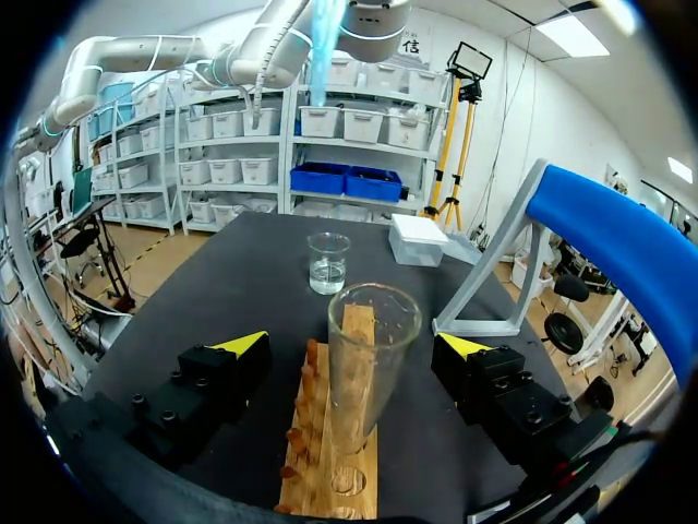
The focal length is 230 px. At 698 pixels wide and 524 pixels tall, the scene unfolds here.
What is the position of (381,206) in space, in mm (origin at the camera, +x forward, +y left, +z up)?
(2122, -255, 455)

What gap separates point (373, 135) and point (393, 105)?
552mm

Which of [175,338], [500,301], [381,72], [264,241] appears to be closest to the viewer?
[175,338]

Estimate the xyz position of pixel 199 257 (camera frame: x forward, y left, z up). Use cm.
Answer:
(40.5, 32.5, -0.4)

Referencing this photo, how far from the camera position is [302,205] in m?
2.039

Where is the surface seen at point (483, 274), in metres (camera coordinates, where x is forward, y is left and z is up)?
(0.254, -0.162, -0.024)

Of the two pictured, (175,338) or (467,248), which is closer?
(175,338)

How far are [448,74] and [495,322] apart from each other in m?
1.767

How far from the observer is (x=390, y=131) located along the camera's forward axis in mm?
1451

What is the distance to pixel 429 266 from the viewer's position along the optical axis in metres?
0.476

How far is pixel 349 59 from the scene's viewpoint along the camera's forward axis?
46.90 inches

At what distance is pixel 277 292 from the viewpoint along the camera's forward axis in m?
0.356

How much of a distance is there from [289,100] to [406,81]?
2.966ft

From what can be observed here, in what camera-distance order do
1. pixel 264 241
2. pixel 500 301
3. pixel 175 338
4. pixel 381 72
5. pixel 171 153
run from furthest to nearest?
pixel 171 153, pixel 381 72, pixel 264 241, pixel 500 301, pixel 175 338

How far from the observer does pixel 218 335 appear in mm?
258

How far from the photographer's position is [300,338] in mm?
282

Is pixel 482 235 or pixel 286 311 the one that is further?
pixel 482 235

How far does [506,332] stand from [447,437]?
20.8 cm

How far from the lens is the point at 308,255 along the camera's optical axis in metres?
0.464

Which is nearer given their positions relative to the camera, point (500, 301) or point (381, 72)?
point (500, 301)

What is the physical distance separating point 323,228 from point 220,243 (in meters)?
0.262

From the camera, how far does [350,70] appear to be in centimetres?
125.0

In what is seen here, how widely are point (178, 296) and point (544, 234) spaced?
55.4 cm
